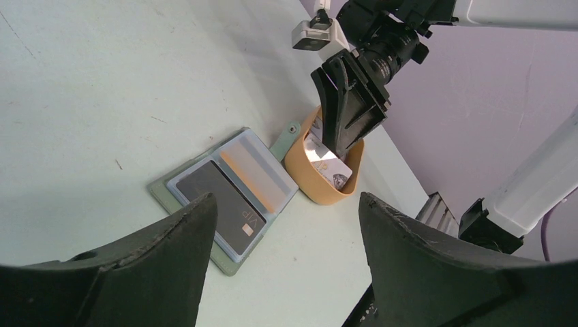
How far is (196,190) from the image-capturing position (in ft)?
0.869

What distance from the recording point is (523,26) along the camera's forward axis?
0.333 m

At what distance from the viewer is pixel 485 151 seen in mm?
675

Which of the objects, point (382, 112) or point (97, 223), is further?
point (382, 112)

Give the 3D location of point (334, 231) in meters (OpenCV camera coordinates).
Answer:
(0.058, 0.089, 0.389)

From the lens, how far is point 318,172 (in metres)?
0.353

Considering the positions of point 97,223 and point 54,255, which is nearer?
point 54,255

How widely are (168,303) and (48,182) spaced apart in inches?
6.83

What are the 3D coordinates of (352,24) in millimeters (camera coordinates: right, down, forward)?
(88, -200, 415)

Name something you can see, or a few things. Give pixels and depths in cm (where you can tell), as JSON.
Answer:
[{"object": "black credit card", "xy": [221, 206]}, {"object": "card holder", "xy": [235, 184], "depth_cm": 29.8}]

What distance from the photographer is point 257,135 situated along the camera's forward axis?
0.382 metres

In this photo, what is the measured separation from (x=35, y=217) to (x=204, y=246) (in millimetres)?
140

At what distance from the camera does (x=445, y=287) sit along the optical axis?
0.219 ft

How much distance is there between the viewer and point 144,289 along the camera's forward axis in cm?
7.5

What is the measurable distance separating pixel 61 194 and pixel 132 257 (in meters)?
0.177

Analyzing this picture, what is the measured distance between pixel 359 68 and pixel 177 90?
0.218 m

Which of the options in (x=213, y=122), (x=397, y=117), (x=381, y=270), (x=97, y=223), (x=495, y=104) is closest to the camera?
(x=381, y=270)

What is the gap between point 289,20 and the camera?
2.183ft
